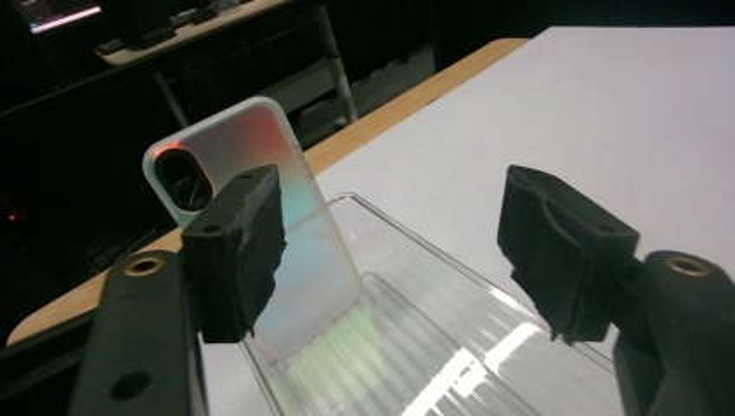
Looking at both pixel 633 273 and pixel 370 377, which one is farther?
pixel 370 377

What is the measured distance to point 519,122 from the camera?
39.8 centimetres

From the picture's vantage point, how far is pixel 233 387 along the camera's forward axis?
0.232 meters

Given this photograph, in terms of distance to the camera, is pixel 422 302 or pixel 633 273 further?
pixel 422 302

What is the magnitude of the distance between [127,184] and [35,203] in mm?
306

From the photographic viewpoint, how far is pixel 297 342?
0.787ft

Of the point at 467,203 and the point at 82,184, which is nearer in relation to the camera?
the point at 467,203

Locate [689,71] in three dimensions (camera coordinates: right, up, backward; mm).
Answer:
(343, 144, -395)

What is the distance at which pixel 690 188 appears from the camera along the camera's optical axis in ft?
0.883

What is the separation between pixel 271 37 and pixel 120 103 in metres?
0.676

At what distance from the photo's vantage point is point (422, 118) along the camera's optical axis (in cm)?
45.7

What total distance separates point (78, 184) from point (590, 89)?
1.695 metres

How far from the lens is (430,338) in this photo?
22.5 cm

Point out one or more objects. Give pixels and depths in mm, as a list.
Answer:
- phone case [311,260]: 230 mm

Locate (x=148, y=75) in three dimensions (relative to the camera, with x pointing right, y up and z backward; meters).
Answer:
(-0.507, 0.308, -0.868)

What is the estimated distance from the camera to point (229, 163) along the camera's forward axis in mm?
189

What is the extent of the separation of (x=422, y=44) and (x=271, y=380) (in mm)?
2709

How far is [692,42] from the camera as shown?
17.48 inches
